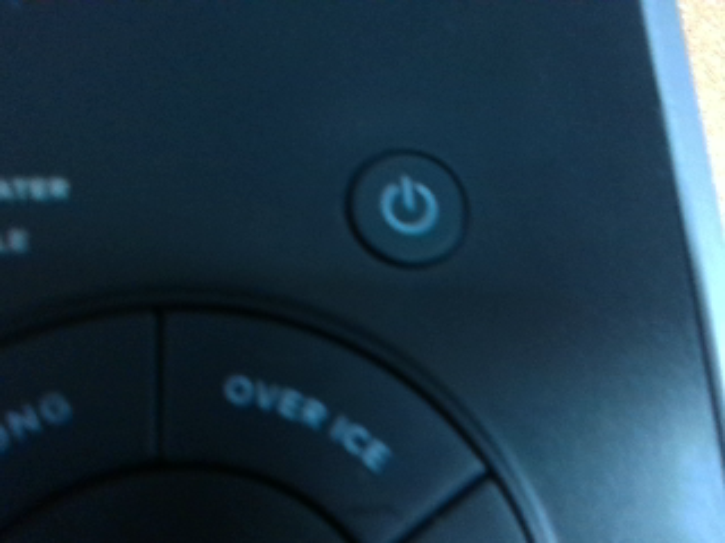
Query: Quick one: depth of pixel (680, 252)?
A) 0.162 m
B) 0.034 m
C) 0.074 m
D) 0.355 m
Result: C) 0.074 m
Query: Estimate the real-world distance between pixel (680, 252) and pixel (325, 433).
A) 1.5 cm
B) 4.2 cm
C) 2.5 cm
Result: B) 4.2 cm
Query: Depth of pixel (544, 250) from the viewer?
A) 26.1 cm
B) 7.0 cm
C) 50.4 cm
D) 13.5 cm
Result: B) 7.0 cm
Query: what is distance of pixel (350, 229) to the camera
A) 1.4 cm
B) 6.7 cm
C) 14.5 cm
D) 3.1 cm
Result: B) 6.7 cm
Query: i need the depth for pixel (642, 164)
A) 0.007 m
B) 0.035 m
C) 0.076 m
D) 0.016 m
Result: C) 0.076 m
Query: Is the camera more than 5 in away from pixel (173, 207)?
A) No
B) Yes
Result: A) No
